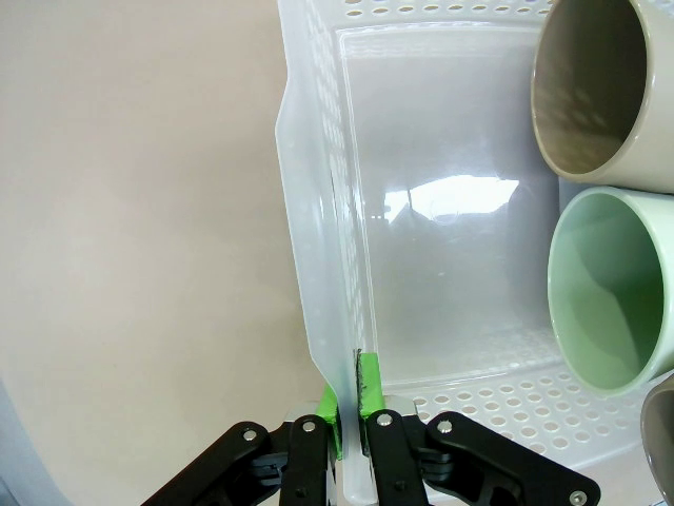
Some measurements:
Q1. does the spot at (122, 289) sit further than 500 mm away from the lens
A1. nope

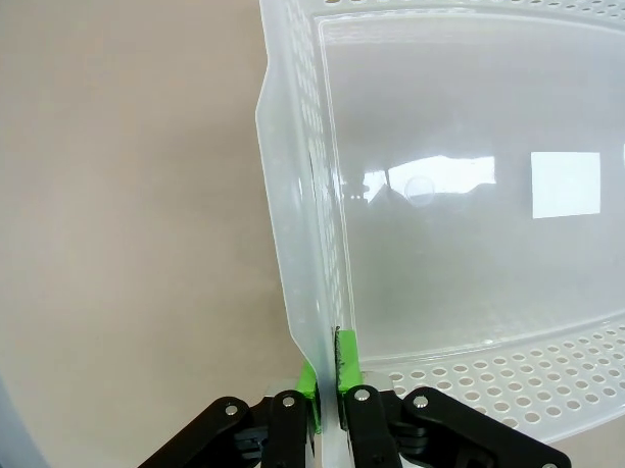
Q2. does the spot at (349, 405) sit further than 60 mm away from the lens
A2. yep

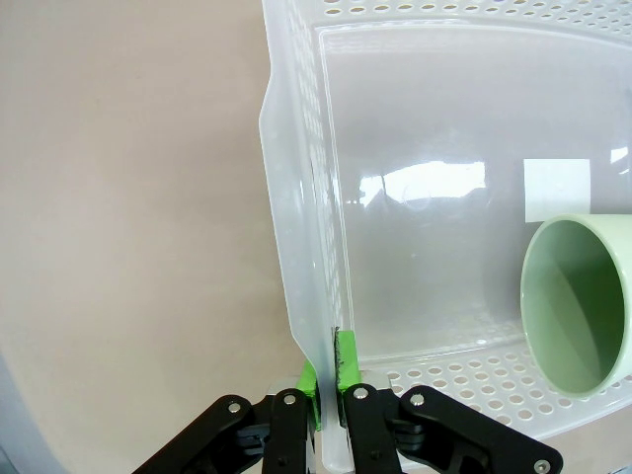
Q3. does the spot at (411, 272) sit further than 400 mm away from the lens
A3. nope

